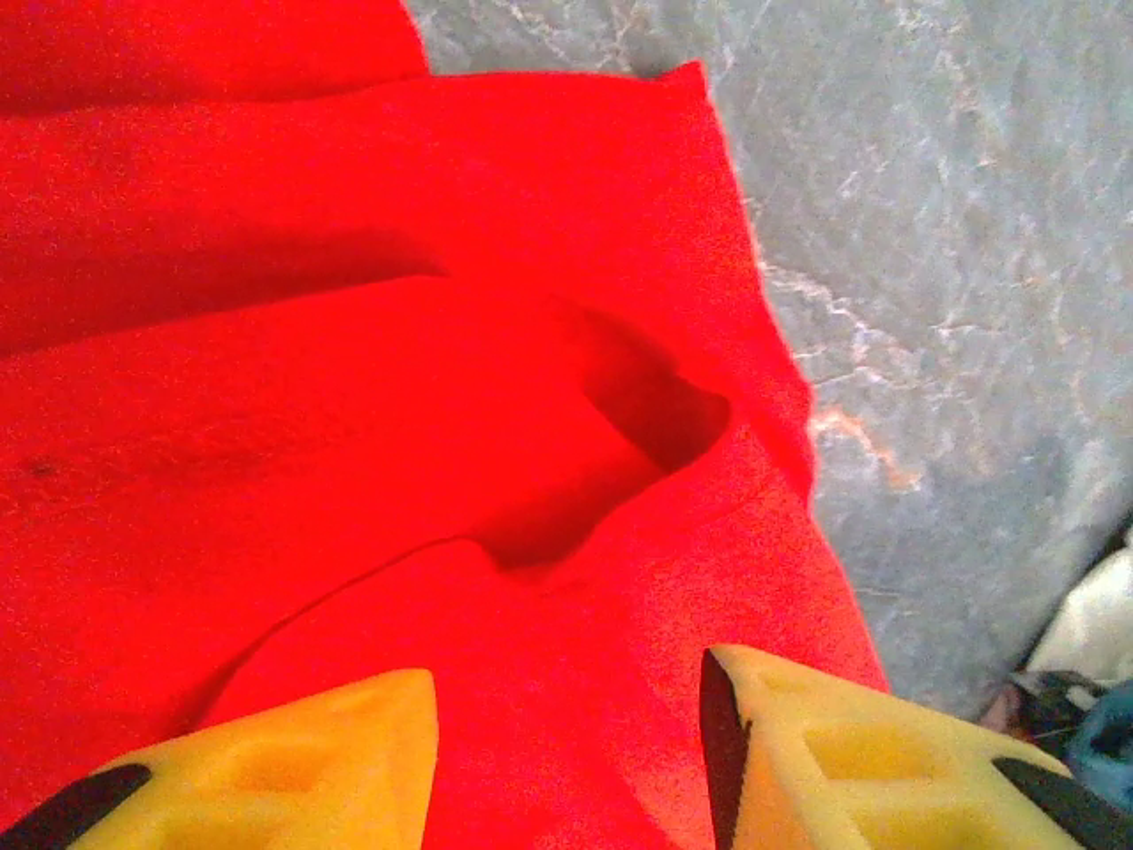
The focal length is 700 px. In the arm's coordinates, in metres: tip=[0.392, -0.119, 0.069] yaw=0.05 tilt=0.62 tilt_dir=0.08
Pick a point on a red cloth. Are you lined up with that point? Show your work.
Red cloth: pixel (353, 425)
Spot straight below the gripper: (404, 514)
Gap right in the picture ≈ -0.007 m
Gap up in the picture ≈ 0.020 m
Picture right, in the arm's axes = (cos(yaw), sin(yaw)) = (cos(0.05), sin(0.05)) = (0.999, 0.050)
Picture up, in the arm's axes = (-sin(yaw), cos(yaw)) = (-0.050, 0.999)
Move = gap right × picture right + gap up × picture up = -0.007 × (0.999, 0.050) + 0.020 × (-0.050, 0.999) = (-0.008, 0.020) m
Goal = tip + move = (0.392, -0.119) + (-0.008, 0.020) = (0.384, -0.099) m
Distance to move = √((-0.008)² + 0.020²) = 0.022 m
Lined up (within 0.02 m)? 0.022 ≥ 0.02, so no
